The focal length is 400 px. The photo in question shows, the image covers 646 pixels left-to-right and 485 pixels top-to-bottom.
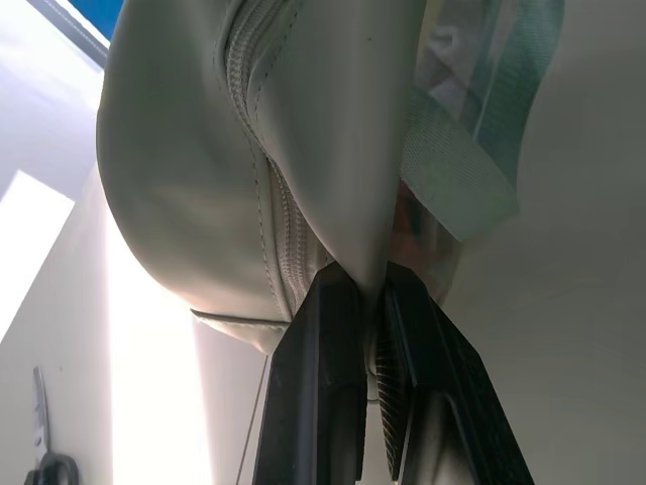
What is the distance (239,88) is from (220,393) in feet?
0.789

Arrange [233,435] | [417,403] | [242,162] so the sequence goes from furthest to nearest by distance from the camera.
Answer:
1. [233,435]
2. [242,162]
3. [417,403]

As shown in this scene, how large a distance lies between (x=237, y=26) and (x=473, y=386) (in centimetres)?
8.0

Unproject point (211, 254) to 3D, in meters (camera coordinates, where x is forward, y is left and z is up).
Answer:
(0.110, 0.031, -0.003)

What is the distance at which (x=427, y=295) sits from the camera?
7.2 cm

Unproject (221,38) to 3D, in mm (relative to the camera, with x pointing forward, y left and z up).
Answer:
(82, 21, 43)

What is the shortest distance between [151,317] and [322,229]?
1.041 ft

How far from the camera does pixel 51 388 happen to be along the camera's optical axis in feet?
1.283

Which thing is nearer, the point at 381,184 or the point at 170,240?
the point at 381,184

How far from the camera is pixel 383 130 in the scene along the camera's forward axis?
0.238 ft

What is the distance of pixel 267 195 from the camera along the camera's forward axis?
94 mm

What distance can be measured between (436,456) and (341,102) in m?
0.062

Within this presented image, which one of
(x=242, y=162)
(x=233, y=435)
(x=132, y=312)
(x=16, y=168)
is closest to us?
(x=242, y=162)

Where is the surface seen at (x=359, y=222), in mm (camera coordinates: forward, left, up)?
(75, -7, 4)

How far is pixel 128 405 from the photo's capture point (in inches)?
12.39

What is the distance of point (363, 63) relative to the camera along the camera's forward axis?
70 millimetres

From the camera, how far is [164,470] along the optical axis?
269mm

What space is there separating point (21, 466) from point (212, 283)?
0.393 m

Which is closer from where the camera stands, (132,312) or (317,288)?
(317,288)

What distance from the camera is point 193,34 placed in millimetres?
90

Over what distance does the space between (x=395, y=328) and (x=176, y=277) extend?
75mm

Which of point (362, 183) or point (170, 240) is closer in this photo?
point (362, 183)

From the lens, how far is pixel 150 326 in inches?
13.59
